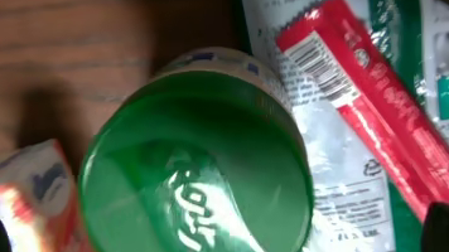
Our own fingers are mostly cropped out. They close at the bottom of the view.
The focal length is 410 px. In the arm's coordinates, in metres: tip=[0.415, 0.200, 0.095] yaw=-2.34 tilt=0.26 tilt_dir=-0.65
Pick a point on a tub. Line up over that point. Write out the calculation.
Tub: pixel (198, 187)
Spot straight below the gripper: (206, 218)
Error right in the image ≈ -0.002 m
Error up in the image ≈ 0.009 m
Image right, in the arm's axes = (cos(yaw), sin(yaw)) = (cos(-2.34), sin(-2.34)) = (-0.696, -0.718)
Image up, in the arm's axes = (-sin(yaw), cos(yaw)) = (0.718, -0.696)
Move = error right · image right + error up · image up = -0.002 · (-0.696, -0.718) + 0.009 · (0.718, -0.696) = (0.008, -0.005) m
Goal = tip + move = (0.415, 0.200) + (0.008, -0.005) = (0.423, 0.195) m
Distance to move = √(0.008² + (-0.005)²) = 0.009 m
Lined up to begin with (within 0.02 m)? 0.009 < 0.02, so yes
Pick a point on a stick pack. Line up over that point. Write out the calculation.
Stick pack: pixel (380, 112)
Spot straight below the gripper: (206, 218)
Error right in the image ≈ 0.070 m
Error up in the image ≈ 0.016 m
Image right, in the arm's axes = (cos(yaw), sin(yaw)) = (cos(-2.34), sin(-2.34)) = (-0.696, -0.718)
Image up, in the arm's axes = (-sin(yaw), cos(yaw)) = (0.718, -0.696)
Move = error right · image right + error up · image up = 0.070 · (-0.696, -0.718) + 0.016 · (0.718, -0.696) = (-0.037, -0.061) m
Goal = tip + move = (0.415, 0.200) + (-0.037, -0.061) = (0.378, 0.139) m
Distance to move = √((-0.037)² + (-0.061)²) = 0.071 m
Lined up to begin with (within 0.02 m)? 0.071 ≥ 0.02, so no
